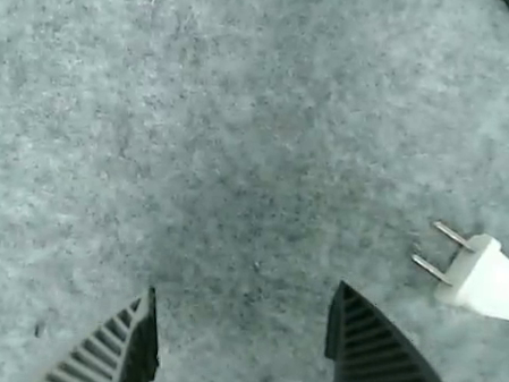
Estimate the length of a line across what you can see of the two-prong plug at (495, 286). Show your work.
Actual size ~ 2.0 cm
Edges: (484, 315), (507, 256)
Size in pixels = sqrt((507 - 484)**2 + (315 - 256)**2) = 63 px
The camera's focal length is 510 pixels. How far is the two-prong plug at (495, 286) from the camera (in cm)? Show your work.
Distance from the camera = focal length * actual size / size in pixels = 510 * 2.0 / 63 = 16.2 cm
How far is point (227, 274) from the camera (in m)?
0.159
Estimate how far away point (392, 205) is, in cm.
16.6
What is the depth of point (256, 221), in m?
0.161
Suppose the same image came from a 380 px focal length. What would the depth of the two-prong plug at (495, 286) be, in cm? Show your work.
Distance from the camera = focal length * actual size / size in pixels = 380 * 2.0 / 63 = 12.1 cm
